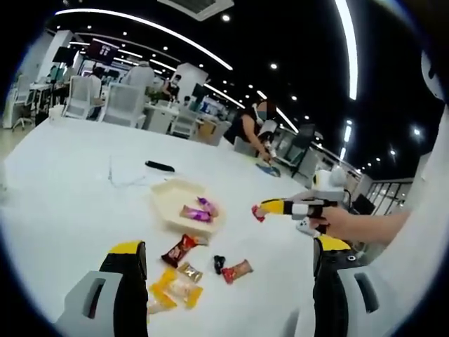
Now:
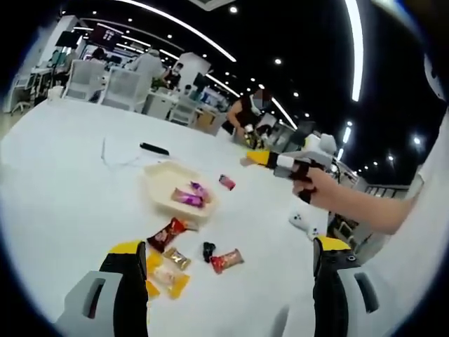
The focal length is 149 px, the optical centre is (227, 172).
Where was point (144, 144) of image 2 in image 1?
[149, 163]
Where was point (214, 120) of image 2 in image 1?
[215, 129]
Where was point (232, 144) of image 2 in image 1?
[235, 154]
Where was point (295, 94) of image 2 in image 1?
[293, 97]
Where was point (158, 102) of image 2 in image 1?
[159, 115]
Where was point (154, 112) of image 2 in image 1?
[155, 126]
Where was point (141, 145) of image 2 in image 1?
[146, 163]
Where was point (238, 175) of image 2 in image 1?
[243, 185]
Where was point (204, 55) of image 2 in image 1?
[200, 65]
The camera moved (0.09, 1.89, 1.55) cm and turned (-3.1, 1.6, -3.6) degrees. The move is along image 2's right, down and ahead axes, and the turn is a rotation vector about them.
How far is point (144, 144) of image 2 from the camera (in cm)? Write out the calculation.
Same point in image 1: (149, 163)
Lens distortion: too large to triangulate
Estimated depth ≈ 46.8 cm
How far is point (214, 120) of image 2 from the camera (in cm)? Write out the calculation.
Same point in image 1: (215, 129)
Lens distortion: small
With the camera's turn undone = (215, 129) rotated by (3.1, -1.6, 3.6) degrees = (214, 119)
Shift in y = 119 - 120 = -1 px, too small to triangulate
Estimated depth ≈ 444.8 cm
